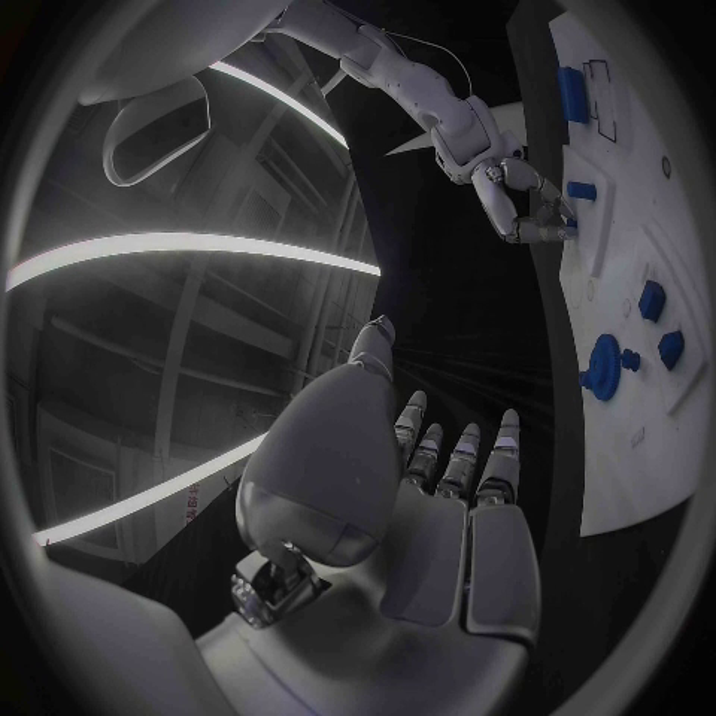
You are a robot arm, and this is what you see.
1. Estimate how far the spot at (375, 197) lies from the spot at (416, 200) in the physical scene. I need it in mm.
368 millimeters
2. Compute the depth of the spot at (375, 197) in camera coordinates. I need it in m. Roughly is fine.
1.45 meters
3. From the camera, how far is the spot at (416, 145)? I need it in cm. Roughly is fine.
103 centimeters
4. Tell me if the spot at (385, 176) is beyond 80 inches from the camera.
no
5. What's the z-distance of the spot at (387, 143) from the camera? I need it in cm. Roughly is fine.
113 centimeters
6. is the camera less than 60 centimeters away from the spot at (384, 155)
no
